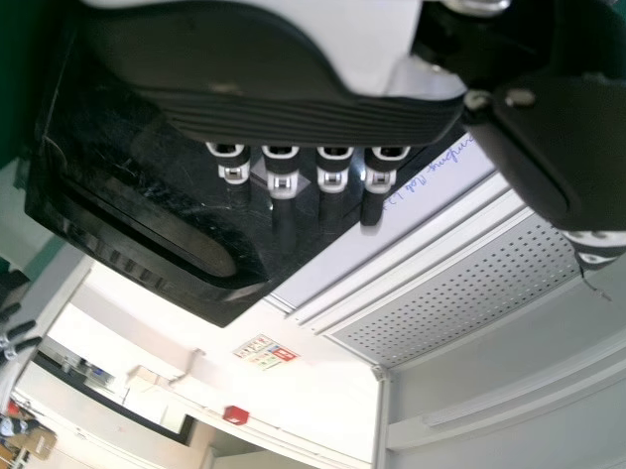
From the lens, the point at (518, 267) is about 885 millimetres away.
Of the point at (107, 213) and the point at (273, 417), the lower depth value goes to the point at (107, 213).
The point at (107, 213) and the point at (184, 403) sit about 1211 millimetres from each other.
Out of the point at (184, 403) and the point at (401, 359), the one further from the camera is the point at (184, 403).
The range from the camera to the point at (399, 352) is 1079 millimetres.
The straight-line distance between the point at (399, 352) and the point at (518, 267) is 420 millimetres.
The point at (273, 417) and the point at (401, 359) sit about 589 millimetres from each other.
In this image, the depth of the point at (484, 437) is roughly 728 millimetres.
